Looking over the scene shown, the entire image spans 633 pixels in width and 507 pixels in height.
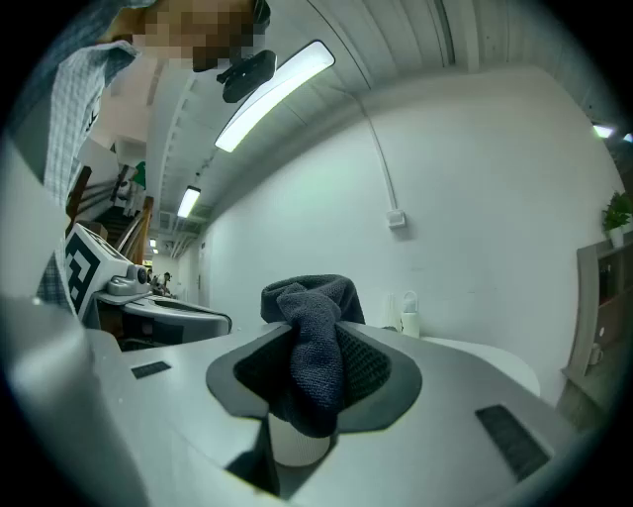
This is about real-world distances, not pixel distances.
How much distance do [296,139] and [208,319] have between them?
1748mm

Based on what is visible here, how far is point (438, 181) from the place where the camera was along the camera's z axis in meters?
0.599

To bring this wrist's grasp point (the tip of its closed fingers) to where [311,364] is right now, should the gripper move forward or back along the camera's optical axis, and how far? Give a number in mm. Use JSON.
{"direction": "back", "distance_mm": 28}

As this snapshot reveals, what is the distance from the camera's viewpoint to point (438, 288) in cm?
57.0

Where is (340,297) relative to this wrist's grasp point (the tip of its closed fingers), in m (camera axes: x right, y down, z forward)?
(0.026, -0.016, 0.007)

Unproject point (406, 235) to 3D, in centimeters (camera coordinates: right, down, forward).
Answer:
(45.8, -8.0, 69.1)

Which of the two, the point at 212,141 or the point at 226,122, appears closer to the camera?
the point at 226,122

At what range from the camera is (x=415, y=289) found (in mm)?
634

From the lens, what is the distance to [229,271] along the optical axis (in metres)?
1.864

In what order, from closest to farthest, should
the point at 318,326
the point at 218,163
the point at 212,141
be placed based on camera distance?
the point at 318,326, the point at 212,141, the point at 218,163

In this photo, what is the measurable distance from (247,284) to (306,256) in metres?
0.883

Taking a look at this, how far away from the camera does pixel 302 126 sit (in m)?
1.301

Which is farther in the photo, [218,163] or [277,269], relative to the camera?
[218,163]

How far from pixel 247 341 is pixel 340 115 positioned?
1574 mm

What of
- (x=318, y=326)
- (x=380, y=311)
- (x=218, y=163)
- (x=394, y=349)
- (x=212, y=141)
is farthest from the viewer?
(x=218, y=163)

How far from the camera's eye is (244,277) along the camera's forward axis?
1592 mm

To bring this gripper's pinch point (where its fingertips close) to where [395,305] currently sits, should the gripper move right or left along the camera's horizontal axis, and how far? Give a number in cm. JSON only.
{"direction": "right", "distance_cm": 36.9}

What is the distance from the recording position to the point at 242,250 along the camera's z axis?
5.547 feet

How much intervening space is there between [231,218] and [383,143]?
2125 mm

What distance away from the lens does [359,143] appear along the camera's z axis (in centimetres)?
90.1

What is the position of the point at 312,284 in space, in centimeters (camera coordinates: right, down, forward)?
(-0.4, 2.8, 12.0)

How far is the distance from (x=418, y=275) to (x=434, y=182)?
485mm

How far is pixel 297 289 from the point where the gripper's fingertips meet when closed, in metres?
0.025

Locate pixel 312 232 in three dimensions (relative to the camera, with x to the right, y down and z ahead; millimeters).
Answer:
(-34, -135, 1073)

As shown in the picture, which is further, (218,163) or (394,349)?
(218,163)

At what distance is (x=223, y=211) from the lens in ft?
7.744

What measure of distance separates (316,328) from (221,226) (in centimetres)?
280.9
